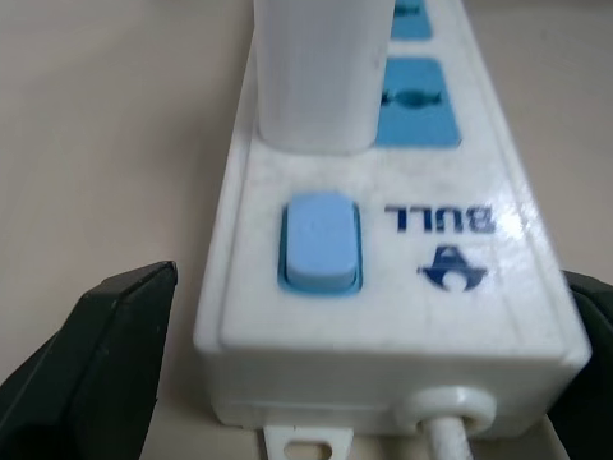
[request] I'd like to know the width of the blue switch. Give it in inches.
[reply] 0.5
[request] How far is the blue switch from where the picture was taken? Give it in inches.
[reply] 3.2
